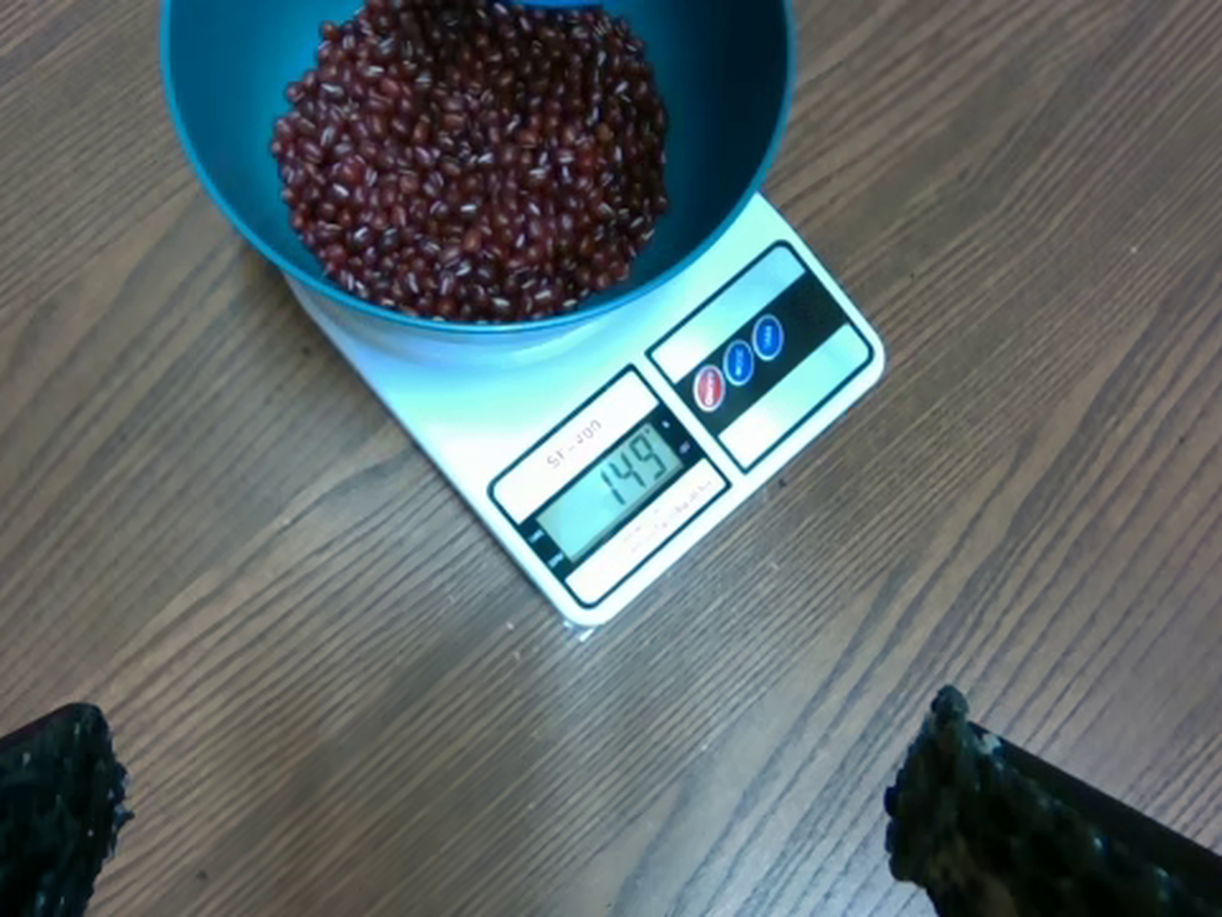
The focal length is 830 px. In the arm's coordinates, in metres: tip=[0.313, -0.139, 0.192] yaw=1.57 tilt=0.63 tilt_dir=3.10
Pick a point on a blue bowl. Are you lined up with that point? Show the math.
Blue bowl: at (235, 42)
Spot straight below the gripper: (504, 656)
Error right in the image ≈ -0.082 m
Error up in the image ≈ 0.179 m
Image right, in the arm's axes = (cos(yaw), sin(yaw)) = (cos(1.57), sin(1.57)) = (0.001, 1.000)
Image up, in the arm's axes = (-sin(yaw), cos(yaw)) = (-1.000, 0.001)
Move = error right * image right + error up * image up = -0.082 * (0.001, 1.000) + 0.179 * (-1.000, 0.001) = (-0.179, -0.082) m
Target = tip + move = (0.313, -0.139) + (-0.179, -0.082) = (0.134, -0.221) m
Distance to move = sqrt((-0.179)^2 + (-0.082)^2) = 0.197 m
Lined up (within 0.02 m)? 0.197 >= 0.02, so no
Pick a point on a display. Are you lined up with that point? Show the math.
Display: at (614, 487)
Spot straight below the gripper: (504, 656)
Error right in the image ≈ 0.037 m
Error up in the image ≈ 0.058 m
Image right, in the arm's axes = (cos(yaw), sin(yaw)) = (cos(1.57), sin(1.57)) = (0.001, 1.000)
Image up, in the arm's axes = (-sin(yaw), cos(yaw)) = (-1.000, 0.001)
Move = error right * image right + error up * image up = 0.037 * (0.001, 1.000) + 0.058 * (-1.000, 0.001) = (-0.058, 0.037) m
Target = tip + move = (0.313, -0.139) + (-0.058, 0.037) = (0.255, -0.102) m
Distance to move = sqrt((-0.058)^2 + 0.037^2) = 0.069 m
Lined up (within 0.02 m)? 0.069 >= 0.02, so no
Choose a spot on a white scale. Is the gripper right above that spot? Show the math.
White scale: at (604, 431)
Spot straight below the gripper: (504, 656)
Error right in the image ≈ 0.033 m
Error up in the image ≈ 0.077 m
Image right, in the arm's axes = (cos(yaw), sin(yaw)) = (cos(1.57), sin(1.57)) = (0.001, 1.000)
Image up, in the arm's axes = (-sin(yaw), cos(yaw)) = (-1.000, 0.001)
Move = error right * image right + error up * image up = 0.033 * (0.001, 1.000) + 0.077 * (-1.000, 0.001) = (-0.077, 0.033) m
Target = tip + move = (0.313, -0.139) + (-0.077, 0.033) = (0.236, -0.106) m
Distance to move = sqrt((-0.077)^2 + 0.033^2) = 0.084 m
Lined up (within 0.02 m)? 0.084 >= 0.02, so no
